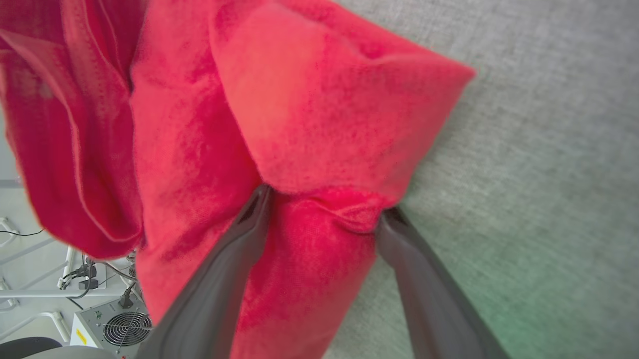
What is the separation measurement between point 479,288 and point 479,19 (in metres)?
0.077

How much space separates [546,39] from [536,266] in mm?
58

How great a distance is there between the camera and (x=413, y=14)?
0.073 metres

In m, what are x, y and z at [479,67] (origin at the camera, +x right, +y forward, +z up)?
(0.045, 0.066, 0.030)

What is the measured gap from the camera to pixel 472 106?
0.069 meters

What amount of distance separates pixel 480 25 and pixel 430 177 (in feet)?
0.145

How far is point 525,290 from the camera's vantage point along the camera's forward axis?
6.5 centimetres

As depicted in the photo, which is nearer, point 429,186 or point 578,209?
point 578,209

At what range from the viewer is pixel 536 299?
63 mm

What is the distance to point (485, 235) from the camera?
0.071 m

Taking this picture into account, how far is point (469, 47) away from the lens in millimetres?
66

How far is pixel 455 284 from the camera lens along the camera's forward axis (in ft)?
0.210

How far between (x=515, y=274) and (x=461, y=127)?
0.146 feet

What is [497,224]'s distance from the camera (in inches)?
2.70

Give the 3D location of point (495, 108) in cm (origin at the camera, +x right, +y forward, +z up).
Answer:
(4.9, 6.5, 1.8)

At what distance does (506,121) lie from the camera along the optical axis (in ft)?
0.211

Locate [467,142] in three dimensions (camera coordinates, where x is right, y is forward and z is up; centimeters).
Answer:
(4.4, 7.1, 1.0)

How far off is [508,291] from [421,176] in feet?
0.135

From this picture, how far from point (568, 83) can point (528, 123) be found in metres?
0.012
